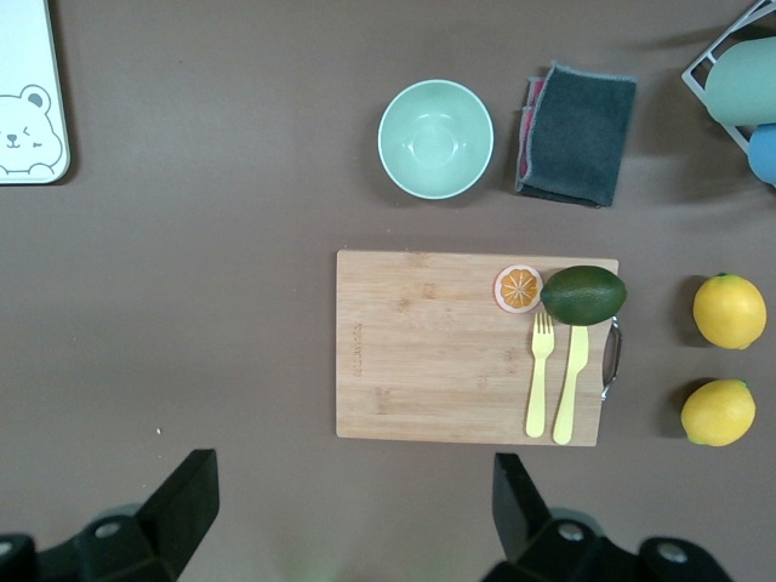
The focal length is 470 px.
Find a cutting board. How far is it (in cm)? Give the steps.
Pixel: (434, 363)
Edge pixels: (472, 441), (477, 255)
Apparent size = sqrt((477 - 472)^2 + (441 - 255)^2) = 186 px
Actual size: about 23.5 cm
Depth = focal length * actual size / apparent size = 470 * 23.5 / 186 = 59.4 cm
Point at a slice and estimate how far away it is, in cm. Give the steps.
Pixel: (518, 284)
Edge pixels: (518, 264), (518, 313)
Apparent size = 313 - 264 = 49 px
Actual size: about 5.7 cm
Depth = focal length * actual size / apparent size = 470 * 5.7 / 49 = 54.7 cm
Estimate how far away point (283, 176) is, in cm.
55.1
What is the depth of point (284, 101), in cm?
53.5
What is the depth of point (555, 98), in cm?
50.8
